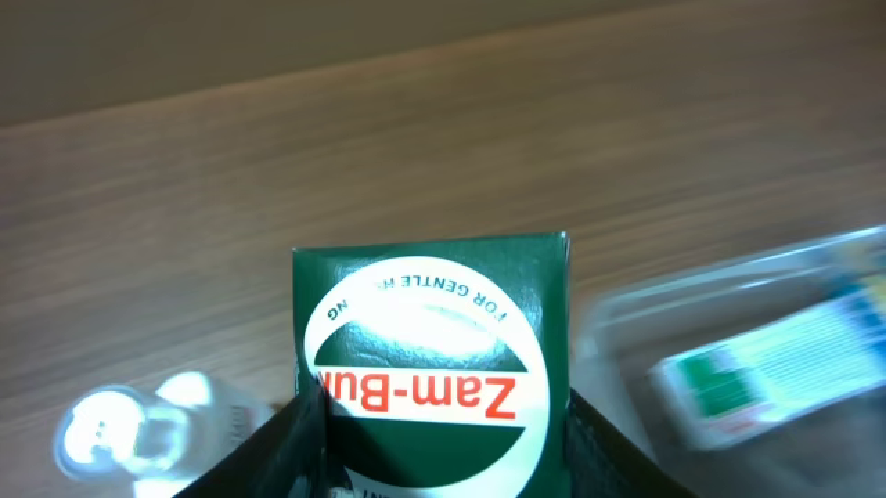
Query: Could you work out how far sideways the hand needs to shift to line up with the container at pixel (817, 457), in centimeters? Number only. Use signs: + is right.
Result: +22
Query: Project the fingertip-to-container at pixel (817, 457) vector onto the approach axis: how long is it, in centimeters? Number only.
Result: 11
